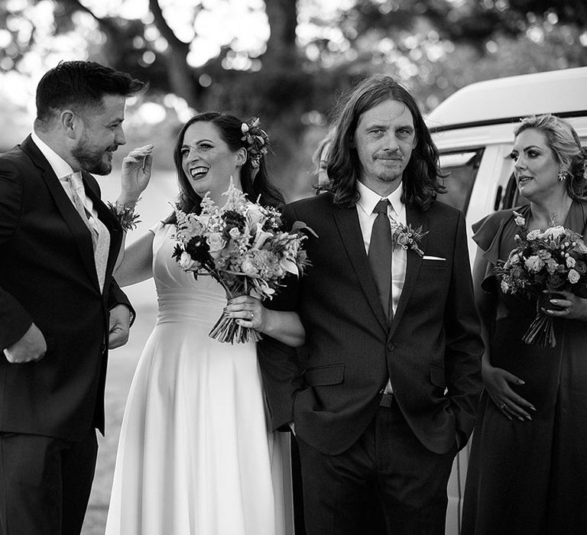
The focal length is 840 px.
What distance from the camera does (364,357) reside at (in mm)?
3627

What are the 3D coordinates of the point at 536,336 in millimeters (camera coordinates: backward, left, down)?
(-4238, -1222, 348)

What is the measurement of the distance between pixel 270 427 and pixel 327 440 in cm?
68

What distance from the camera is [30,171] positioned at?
3.35 meters

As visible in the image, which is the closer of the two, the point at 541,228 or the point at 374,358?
the point at 374,358

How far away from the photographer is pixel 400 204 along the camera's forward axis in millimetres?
3922

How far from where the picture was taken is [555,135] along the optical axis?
4414mm

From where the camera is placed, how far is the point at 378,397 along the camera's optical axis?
142 inches

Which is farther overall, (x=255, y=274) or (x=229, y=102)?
(x=229, y=102)

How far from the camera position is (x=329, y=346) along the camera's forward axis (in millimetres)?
3711

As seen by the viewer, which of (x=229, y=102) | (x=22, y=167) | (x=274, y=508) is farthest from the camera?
(x=229, y=102)

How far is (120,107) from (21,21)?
13409mm

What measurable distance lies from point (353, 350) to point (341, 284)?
0.30 meters

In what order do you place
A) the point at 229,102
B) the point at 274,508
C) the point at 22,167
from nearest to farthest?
the point at 22,167 < the point at 274,508 < the point at 229,102

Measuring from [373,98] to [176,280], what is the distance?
1.41m

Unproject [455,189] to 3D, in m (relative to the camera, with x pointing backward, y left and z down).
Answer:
(-8.82, -1.70, -0.81)

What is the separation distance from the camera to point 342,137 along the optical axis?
393 cm

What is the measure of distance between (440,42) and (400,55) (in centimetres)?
387

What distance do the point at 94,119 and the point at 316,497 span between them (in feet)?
6.22

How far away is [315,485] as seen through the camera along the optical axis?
12.0 ft

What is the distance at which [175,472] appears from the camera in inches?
165

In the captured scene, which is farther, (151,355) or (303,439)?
(151,355)

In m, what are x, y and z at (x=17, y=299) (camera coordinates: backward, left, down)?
(-3.22, 1.06, 0.12)
